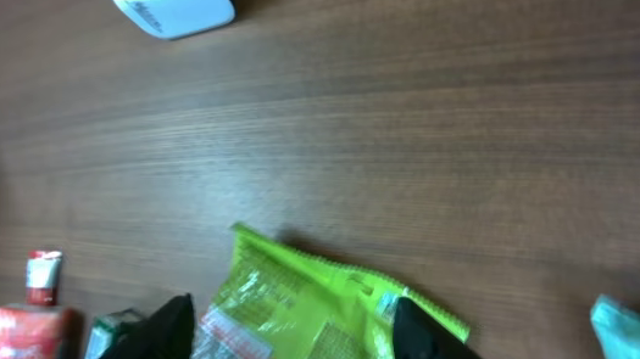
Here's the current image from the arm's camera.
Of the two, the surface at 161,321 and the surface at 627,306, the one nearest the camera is the surface at 161,321.
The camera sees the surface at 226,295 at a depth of 0.25 metres.
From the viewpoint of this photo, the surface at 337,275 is 0.23 metres away.
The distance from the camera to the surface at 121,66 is 0.35 metres.
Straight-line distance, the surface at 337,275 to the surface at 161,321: 0.17 metres.
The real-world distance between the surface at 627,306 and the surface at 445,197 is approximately 0.09 metres.
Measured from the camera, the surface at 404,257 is 0.24 metres away.
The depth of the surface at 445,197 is 0.23 metres.
